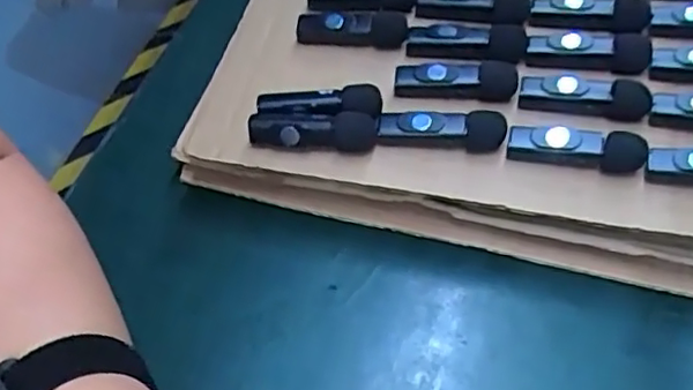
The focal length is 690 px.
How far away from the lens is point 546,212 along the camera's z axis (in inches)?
12.94

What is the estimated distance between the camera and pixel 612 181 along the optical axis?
33.6 centimetres

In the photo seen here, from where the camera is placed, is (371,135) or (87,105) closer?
(371,135)

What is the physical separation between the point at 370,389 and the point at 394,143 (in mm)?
123

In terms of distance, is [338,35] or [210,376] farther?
[338,35]

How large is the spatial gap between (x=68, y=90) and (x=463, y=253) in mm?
1313

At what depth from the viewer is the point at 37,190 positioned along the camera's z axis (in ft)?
1.105

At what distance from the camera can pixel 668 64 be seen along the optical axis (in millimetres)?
365

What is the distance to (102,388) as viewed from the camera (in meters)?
0.258

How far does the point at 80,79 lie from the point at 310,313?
132.3cm

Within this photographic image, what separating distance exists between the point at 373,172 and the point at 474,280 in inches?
3.17

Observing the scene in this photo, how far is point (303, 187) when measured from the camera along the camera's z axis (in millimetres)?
380

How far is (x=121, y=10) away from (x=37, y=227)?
1.371 metres

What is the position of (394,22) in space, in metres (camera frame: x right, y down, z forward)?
(0.027, -0.099, 0.394)

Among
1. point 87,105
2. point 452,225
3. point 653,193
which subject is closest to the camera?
point 653,193

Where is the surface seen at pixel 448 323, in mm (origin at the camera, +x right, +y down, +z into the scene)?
(52, 65, 350)

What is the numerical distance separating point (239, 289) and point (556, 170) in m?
0.172

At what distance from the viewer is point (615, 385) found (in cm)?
32.5

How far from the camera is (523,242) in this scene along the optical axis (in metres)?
0.359

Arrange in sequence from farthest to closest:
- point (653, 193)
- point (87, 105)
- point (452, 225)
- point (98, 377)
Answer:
point (87, 105)
point (452, 225)
point (653, 193)
point (98, 377)

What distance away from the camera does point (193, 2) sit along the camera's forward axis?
1.495 meters

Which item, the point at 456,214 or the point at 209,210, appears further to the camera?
the point at 209,210

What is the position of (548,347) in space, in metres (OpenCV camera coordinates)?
(0.099, 0.075, 0.340)
